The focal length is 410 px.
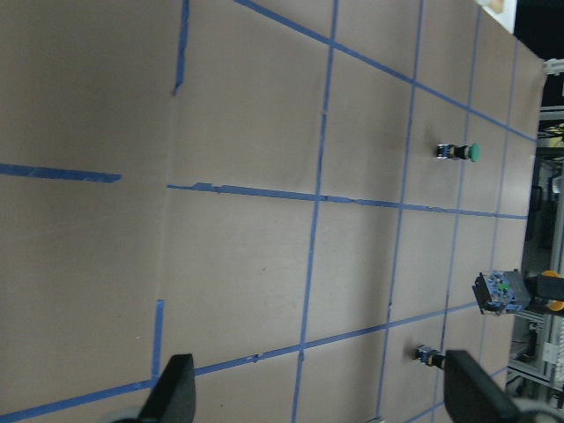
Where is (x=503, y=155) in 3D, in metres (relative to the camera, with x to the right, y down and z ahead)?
(0.591, -0.156, 1.101)

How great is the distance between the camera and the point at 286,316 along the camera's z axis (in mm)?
626

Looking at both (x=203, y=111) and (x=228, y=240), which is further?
(x=228, y=240)

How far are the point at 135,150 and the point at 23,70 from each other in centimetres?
12.2

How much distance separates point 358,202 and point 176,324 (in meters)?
0.368

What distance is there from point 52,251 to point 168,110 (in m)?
0.193

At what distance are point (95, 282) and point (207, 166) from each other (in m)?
0.183

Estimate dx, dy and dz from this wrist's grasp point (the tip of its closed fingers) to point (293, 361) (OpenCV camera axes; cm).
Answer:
(0.2, 17.8, 48.7)

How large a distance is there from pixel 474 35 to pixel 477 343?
0.787m

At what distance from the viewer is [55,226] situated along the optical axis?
15.80 inches

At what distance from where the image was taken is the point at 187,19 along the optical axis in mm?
466

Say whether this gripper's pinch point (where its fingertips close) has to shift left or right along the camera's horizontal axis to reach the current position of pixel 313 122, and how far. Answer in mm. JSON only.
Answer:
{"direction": "right", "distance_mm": 31}

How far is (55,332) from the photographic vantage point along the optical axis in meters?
0.411

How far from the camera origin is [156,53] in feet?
1.467

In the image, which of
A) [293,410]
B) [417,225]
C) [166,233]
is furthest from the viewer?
[417,225]

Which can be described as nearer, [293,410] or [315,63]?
[315,63]

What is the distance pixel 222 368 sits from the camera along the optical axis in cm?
55.6

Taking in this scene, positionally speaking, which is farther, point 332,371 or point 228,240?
point 332,371

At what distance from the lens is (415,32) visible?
76.5 centimetres

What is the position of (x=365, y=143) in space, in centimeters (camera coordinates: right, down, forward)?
(13.9, -12.1, 70.3)

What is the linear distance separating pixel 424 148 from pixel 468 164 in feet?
0.670

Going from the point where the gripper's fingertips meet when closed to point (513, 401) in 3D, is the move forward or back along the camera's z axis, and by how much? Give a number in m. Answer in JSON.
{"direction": "back", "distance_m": 0.047}

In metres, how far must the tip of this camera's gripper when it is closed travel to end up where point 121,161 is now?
0.351

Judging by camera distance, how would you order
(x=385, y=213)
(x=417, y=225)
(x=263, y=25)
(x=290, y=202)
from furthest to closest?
(x=417, y=225) > (x=385, y=213) > (x=290, y=202) > (x=263, y=25)

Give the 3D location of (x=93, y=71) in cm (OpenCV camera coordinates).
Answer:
(-19.1, -14.2, 40.8)

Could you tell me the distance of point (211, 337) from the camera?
1.761 ft

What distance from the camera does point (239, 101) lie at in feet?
1.722
